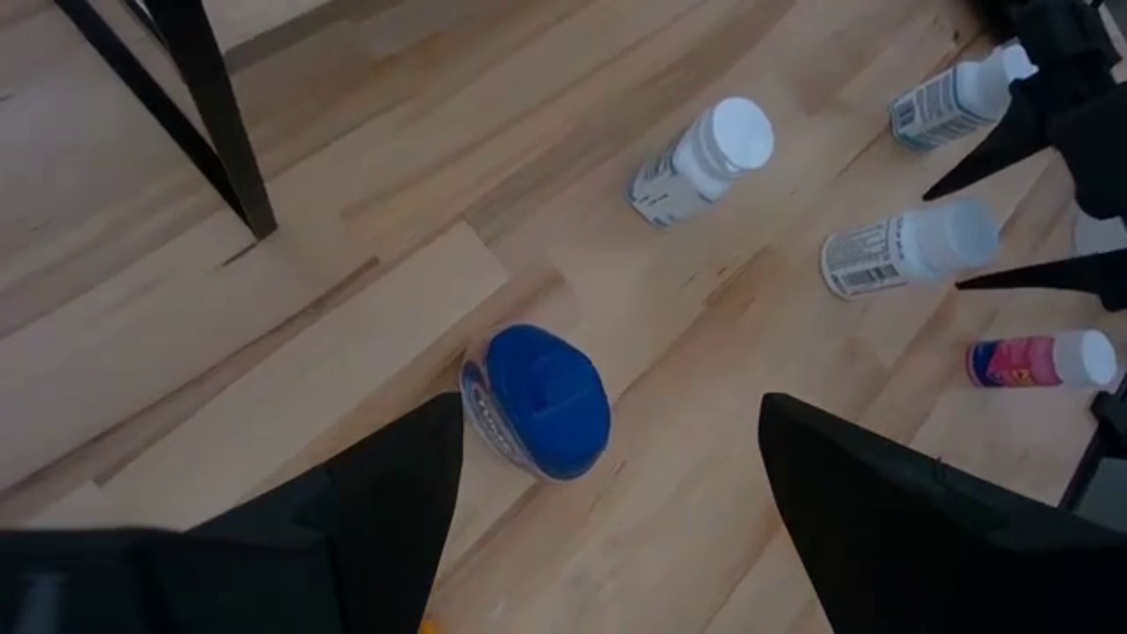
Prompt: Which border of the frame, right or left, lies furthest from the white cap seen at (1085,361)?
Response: Left.

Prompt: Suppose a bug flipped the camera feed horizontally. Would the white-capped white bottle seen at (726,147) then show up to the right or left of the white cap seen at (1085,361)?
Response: Right.

